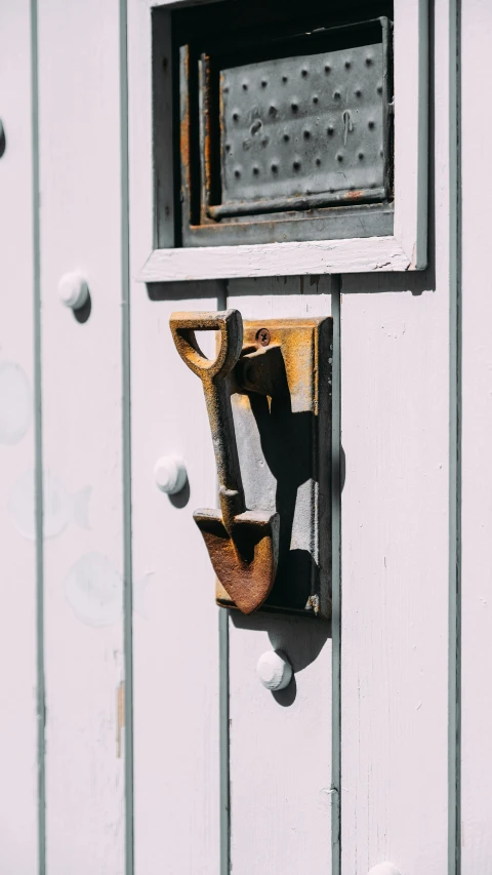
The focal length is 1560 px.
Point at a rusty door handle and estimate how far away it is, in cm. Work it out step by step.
Pixel: (234, 521)
Opposite edges: (203, 314), (250, 611)
Size in pixels = √((250 − 203)² + (611 − 314)²) = 301 px
Real size ≈ 16.5 cm
Distance = focal length × real size ÷ size in pixels = 1560 × 16.5 ÷ 301 = 85.5 cm
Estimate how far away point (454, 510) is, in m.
0.820
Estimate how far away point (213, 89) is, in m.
0.920
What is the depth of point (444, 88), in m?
0.813
